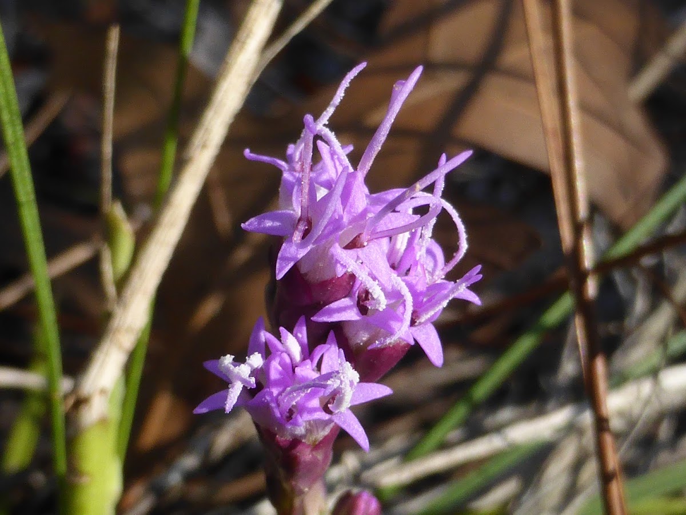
1. Depth to the spot at (281,421), please.
Estimated at 0.068 m.
2. How far apart, point to point, are the thin brown stick at (108,160) and the spot at (278,378)?
I'd say 0.030 m.
3. Distance of the thin brown stick at (108,160) from the lens?
The thin brown stick at (108,160) sits about 0.088 m away.
4. Find the distance between the spot at (278,378) and the camera.
Its depth is about 0.067 m.
5. Which of the spot at (255,141) and the spot at (280,312) is the camera farther from?
The spot at (255,141) is farther.
